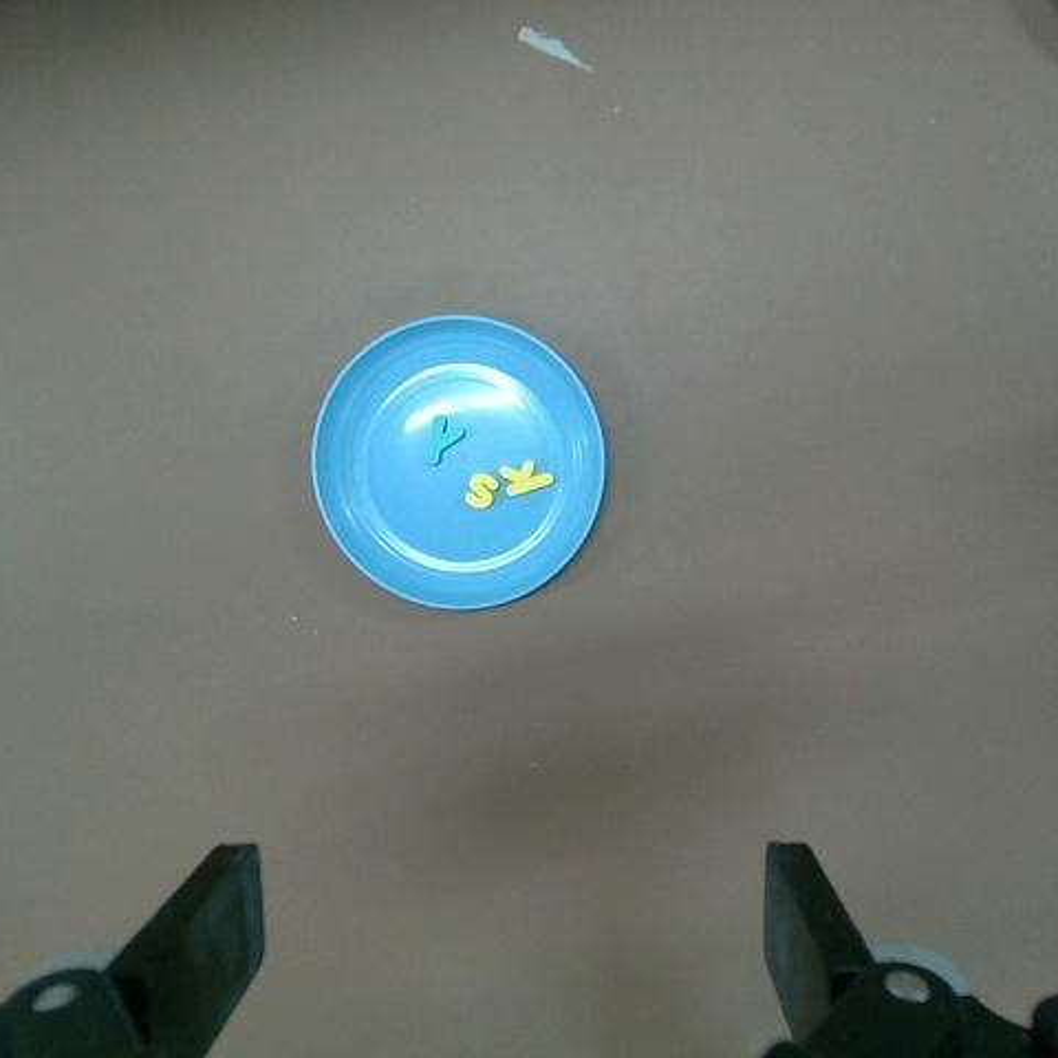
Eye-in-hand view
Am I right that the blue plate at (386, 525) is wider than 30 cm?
no
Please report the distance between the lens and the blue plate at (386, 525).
about 23.4 in
